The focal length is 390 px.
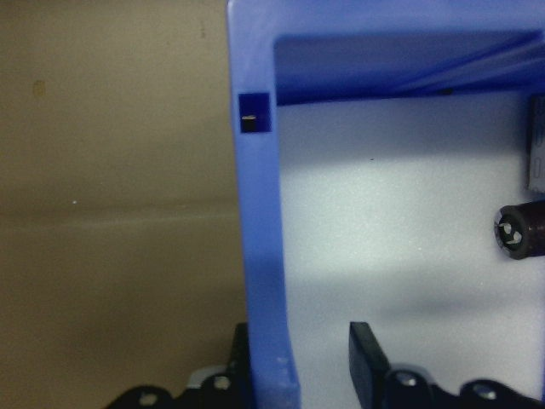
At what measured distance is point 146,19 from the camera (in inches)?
8.83

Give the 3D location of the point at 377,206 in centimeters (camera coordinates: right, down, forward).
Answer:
(5.8, 0.2, 22.5)

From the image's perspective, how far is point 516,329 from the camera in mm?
242

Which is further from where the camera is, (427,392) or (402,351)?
(402,351)

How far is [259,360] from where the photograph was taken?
11.4 cm

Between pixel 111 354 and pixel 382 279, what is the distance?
0.549 ft

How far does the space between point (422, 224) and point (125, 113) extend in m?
0.184

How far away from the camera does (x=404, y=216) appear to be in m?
0.227

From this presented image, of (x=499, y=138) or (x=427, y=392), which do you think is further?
(x=499, y=138)

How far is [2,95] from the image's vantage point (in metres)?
0.223

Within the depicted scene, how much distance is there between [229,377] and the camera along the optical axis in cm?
11.3

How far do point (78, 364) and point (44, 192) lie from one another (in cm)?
10.4

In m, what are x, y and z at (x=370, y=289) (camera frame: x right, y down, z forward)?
(0.055, 0.050, 0.230)

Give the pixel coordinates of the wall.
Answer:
(256, 214)

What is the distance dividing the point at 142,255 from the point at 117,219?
0.99 inches

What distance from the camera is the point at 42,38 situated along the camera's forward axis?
0.221 metres

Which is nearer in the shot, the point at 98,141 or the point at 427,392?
the point at 427,392

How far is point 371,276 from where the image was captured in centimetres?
22.9
